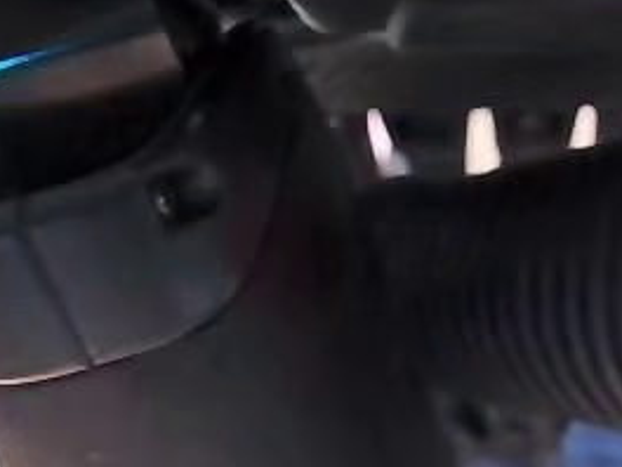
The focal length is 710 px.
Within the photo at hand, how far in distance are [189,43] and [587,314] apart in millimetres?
45

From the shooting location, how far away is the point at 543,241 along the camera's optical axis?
0.075m

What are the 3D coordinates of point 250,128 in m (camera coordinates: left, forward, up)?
(0.005, 0.067, 0.009)

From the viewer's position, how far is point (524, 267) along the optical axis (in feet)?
0.249

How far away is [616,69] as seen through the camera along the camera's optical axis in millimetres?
72

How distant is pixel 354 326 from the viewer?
0.236ft

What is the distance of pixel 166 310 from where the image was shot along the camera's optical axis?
64 mm

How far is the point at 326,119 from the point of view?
8.0 centimetres

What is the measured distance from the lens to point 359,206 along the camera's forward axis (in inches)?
3.19

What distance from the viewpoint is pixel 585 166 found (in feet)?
0.249

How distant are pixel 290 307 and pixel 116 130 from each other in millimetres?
21

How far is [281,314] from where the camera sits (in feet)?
0.218

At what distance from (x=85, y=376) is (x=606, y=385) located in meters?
0.051

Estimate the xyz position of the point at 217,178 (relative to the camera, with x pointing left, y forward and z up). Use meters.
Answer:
(0.008, 0.064, 0.004)

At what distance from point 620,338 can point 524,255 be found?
0.014 meters

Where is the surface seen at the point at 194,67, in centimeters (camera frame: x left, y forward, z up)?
(0.9, 6.5, 1.4)
